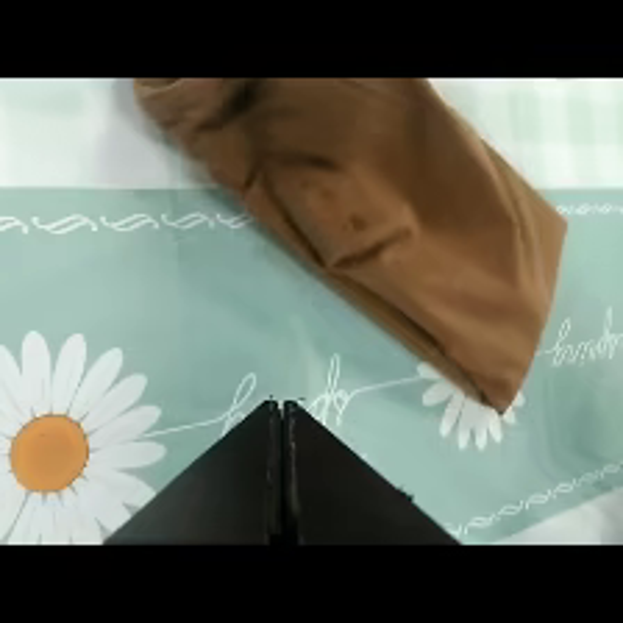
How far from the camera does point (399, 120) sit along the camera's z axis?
423 mm

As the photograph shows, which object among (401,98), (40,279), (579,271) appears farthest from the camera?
(579,271)

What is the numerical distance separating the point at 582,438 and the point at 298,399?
11.69 inches

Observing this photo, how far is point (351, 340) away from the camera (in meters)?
0.439

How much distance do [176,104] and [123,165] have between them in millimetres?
49

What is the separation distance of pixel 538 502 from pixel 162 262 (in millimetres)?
360

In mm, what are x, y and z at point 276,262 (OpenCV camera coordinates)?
(-8, -36, 411)

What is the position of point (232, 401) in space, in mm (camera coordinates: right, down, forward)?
(-33, 46, 387)

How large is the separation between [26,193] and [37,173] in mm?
12

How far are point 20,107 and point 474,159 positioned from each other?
0.896ft

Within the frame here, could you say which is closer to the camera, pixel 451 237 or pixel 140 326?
pixel 140 326

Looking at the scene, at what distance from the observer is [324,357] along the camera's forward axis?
0.425 meters

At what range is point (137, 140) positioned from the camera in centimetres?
36.6

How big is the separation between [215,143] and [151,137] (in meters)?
0.038

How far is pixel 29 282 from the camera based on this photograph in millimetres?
329

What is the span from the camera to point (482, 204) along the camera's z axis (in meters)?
0.452

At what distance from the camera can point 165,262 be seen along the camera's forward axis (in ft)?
1.215

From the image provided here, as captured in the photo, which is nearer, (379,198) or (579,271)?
(379,198)

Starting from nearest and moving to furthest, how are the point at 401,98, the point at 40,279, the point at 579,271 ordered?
the point at 40,279
the point at 401,98
the point at 579,271

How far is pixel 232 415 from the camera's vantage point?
0.387 m

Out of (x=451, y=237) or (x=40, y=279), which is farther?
(x=451, y=237)

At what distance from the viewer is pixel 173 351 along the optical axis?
0.369 metres

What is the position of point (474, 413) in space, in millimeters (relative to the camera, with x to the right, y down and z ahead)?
(137, 68, 499)
